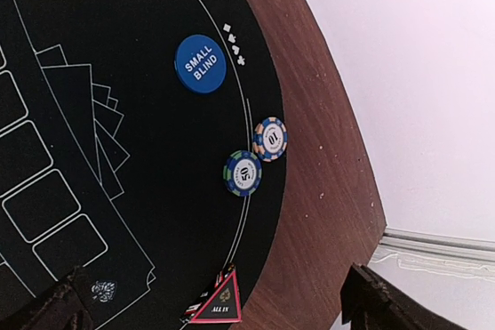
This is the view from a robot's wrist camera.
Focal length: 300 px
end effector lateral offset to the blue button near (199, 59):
left: 1.5 centimetres
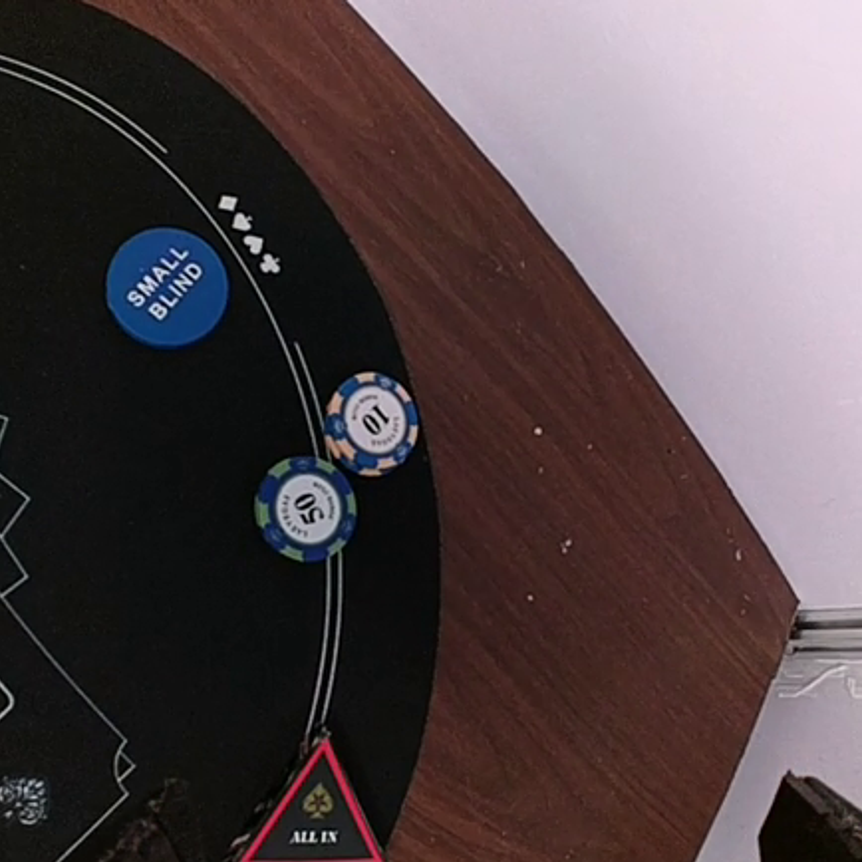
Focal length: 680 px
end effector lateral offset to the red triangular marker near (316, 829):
left: 6.2 centimetres
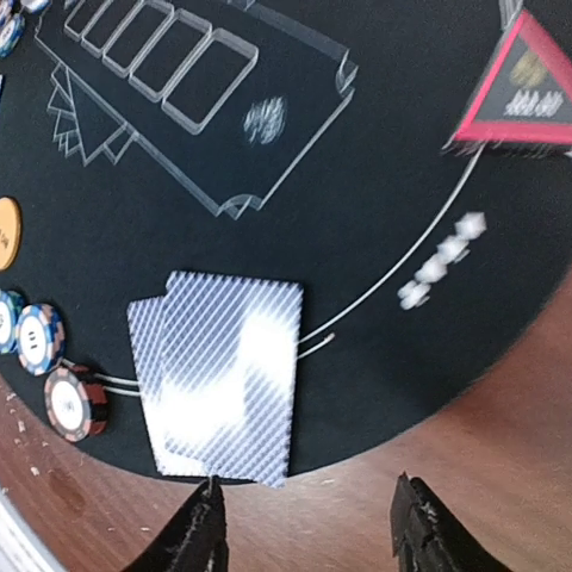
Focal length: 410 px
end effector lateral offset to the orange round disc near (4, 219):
left: 20.5 centimetres
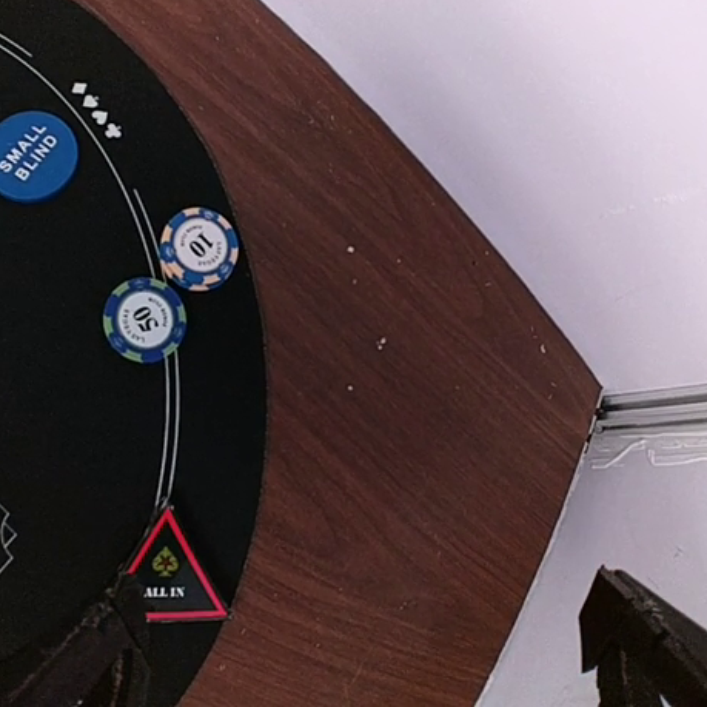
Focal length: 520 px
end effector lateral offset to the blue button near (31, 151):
left: 16.1 centimetres
